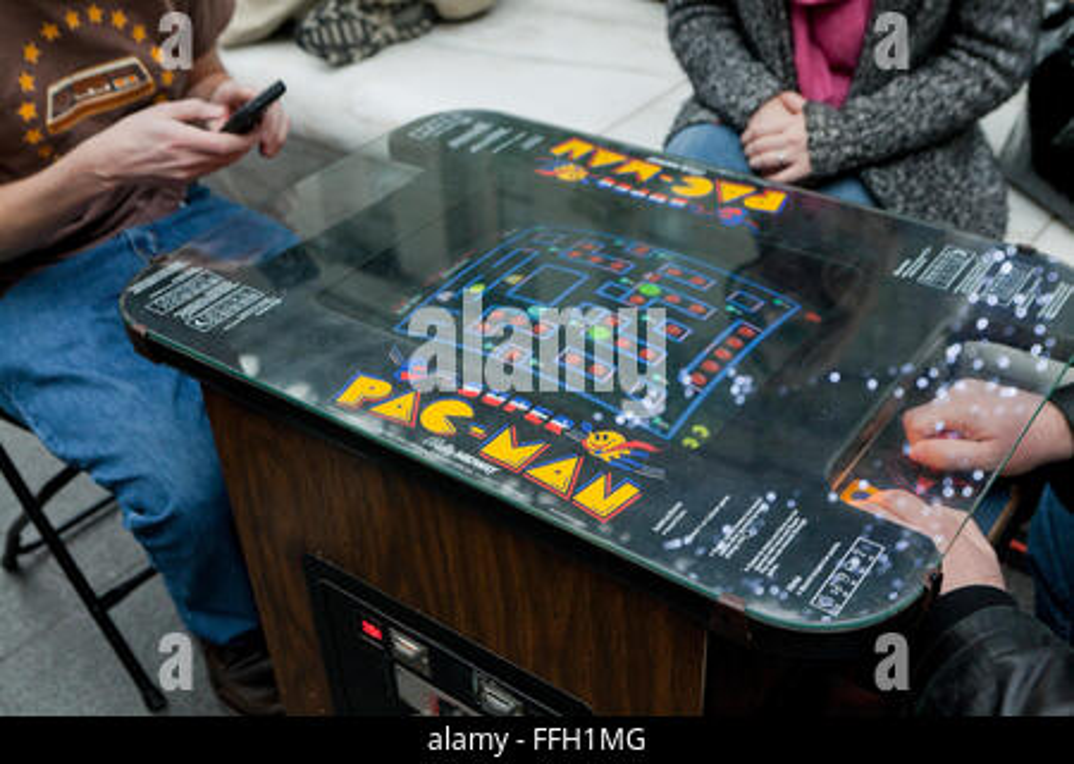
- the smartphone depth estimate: 1.66 m
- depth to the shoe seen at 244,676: 1.94 m
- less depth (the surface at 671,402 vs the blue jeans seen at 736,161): The surface at 671,402
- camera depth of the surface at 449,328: 1.48 m
